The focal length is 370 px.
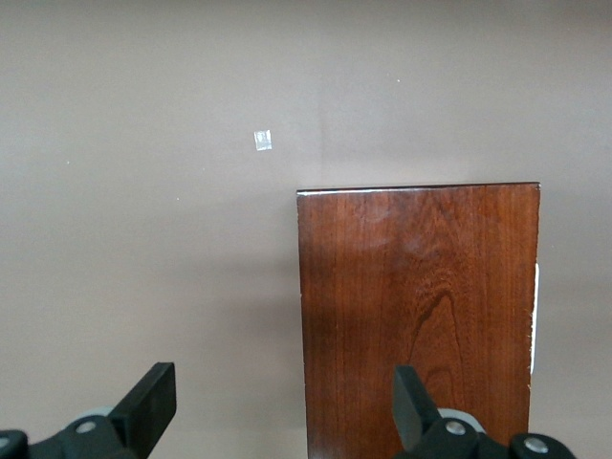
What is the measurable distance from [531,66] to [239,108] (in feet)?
1.490

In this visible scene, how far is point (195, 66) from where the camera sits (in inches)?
22.25

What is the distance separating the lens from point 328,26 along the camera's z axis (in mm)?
557

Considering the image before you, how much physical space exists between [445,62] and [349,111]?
16.3 cm

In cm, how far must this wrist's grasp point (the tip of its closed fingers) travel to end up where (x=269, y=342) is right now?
48.2

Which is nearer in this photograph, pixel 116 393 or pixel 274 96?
pixel 274 96

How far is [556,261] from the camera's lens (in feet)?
1.996

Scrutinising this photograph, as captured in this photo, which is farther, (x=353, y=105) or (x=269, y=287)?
(x=269, y=287)

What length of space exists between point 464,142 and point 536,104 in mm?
125

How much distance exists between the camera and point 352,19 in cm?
55.5

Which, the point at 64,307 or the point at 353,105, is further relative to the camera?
the point at 64,307

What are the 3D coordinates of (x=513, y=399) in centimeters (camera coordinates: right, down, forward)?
(23.3, 18.8, 41.7)

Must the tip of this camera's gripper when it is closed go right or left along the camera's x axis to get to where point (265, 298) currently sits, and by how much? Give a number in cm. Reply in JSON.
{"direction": "left", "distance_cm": 6.2}

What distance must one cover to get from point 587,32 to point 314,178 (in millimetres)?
468

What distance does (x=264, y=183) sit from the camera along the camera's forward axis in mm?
590

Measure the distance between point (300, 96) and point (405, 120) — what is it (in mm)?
168

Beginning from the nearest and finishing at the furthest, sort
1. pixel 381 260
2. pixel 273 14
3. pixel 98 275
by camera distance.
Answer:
pixel 381 260
pixel 273 14
pixel 98 275

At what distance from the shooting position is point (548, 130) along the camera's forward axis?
578 millimetres

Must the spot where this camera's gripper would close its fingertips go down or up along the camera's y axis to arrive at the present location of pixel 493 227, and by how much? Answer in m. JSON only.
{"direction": "up", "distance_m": 0.069}

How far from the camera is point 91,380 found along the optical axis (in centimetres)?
63.9

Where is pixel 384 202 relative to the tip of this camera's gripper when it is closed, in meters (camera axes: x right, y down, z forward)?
(0.089, -0.095, 0.220)

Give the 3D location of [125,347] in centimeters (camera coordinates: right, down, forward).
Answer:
(-31.3, 19.5, 63.0)

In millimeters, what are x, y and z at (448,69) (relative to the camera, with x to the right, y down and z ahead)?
(215, -253, 566)

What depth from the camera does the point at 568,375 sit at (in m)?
0.636

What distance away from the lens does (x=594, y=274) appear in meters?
0.611

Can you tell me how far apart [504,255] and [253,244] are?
0.365 m

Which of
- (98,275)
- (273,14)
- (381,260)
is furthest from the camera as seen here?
(98,275)
